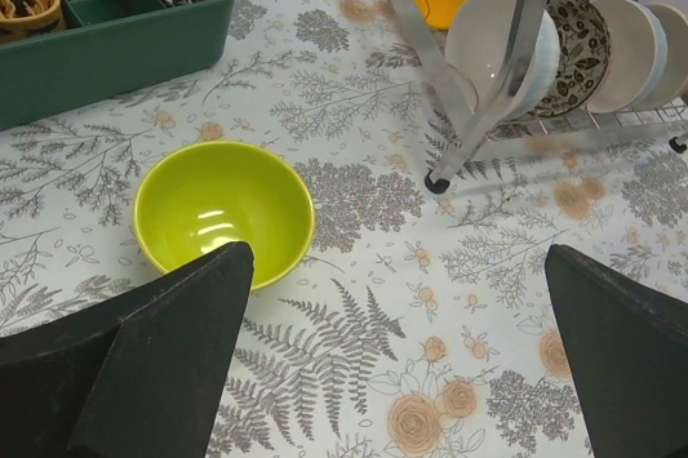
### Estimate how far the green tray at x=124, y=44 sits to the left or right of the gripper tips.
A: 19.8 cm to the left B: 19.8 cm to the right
A: 19.8 cm to the left

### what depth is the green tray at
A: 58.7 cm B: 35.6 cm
B: 35.6 cm

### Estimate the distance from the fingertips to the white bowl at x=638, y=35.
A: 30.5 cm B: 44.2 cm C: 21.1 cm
B: 44.2 cm

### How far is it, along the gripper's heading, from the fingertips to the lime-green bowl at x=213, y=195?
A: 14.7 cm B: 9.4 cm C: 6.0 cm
A: 14.7 cm

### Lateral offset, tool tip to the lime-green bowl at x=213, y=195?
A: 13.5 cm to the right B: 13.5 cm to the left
B: 13.5 cm to the left

